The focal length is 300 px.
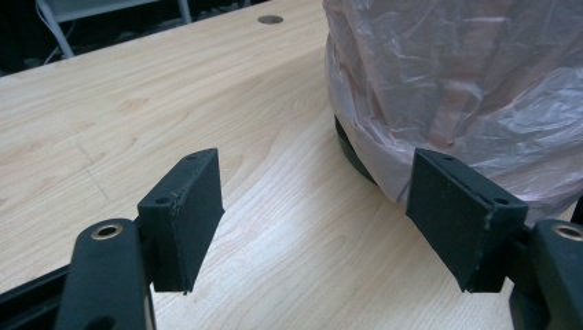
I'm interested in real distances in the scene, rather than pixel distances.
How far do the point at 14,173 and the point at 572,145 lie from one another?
1.420ft

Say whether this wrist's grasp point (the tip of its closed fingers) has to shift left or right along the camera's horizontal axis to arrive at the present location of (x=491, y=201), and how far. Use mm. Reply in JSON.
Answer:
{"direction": "right", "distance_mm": 35}

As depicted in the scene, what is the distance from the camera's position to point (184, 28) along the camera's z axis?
0.528 meters

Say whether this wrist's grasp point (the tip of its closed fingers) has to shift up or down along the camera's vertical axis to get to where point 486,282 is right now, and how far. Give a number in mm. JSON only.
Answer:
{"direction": "down", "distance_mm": 26}

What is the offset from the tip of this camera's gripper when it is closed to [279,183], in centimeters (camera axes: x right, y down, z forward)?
(-2.1, 1.5, 16.3)

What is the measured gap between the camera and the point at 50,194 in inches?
10.21

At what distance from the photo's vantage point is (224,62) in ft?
1.441

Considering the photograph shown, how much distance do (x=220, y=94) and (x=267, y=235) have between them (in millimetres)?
216

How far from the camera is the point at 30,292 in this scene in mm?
57

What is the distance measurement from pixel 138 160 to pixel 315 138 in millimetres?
180

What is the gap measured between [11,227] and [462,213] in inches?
12.33

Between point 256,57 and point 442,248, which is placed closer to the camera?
point 442,248

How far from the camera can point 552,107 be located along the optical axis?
172 millimetres

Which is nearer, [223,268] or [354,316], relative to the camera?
[354,316]

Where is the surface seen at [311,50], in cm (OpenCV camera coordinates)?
(3.2, -18.4, 47.7)

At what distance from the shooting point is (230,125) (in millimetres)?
332

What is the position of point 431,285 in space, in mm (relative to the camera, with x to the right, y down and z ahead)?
(99, 85, 211)

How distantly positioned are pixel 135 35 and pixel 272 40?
6.803 feet

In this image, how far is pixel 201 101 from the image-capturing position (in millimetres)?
366

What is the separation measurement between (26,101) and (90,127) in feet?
0.357

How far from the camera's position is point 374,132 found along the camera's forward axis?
21.0 centimetres

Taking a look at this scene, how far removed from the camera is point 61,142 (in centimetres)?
30.8

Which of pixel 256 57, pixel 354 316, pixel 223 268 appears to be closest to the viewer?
pixel 354 316

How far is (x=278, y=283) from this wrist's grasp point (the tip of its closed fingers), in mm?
129

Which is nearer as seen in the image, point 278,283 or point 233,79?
point 278,283

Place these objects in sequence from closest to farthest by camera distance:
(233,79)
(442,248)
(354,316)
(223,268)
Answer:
(442,248)
(354,316)
(223,268)
(233,79)

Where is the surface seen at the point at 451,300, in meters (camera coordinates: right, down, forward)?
(0.110, 0.093, 0.204)
